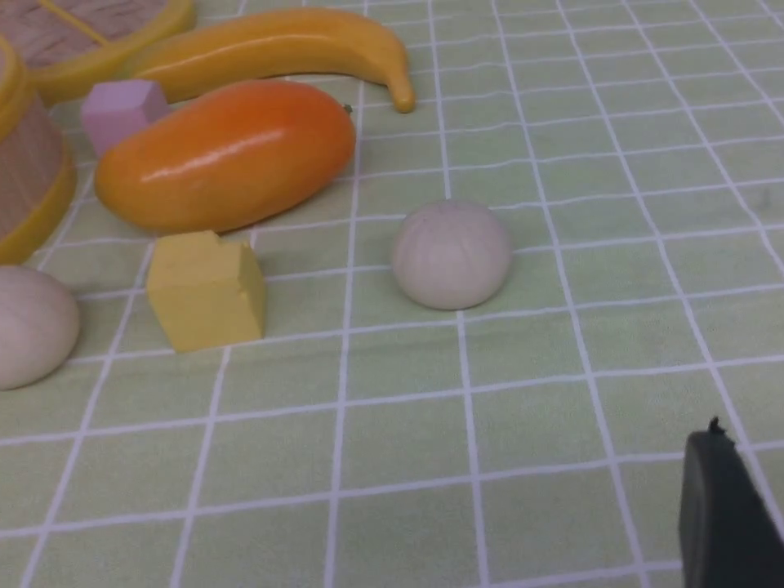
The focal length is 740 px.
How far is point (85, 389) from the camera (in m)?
0.30
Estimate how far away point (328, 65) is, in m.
0.49
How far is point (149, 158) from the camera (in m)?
0.34
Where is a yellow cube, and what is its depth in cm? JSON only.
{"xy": [207, 291], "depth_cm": 29.3}
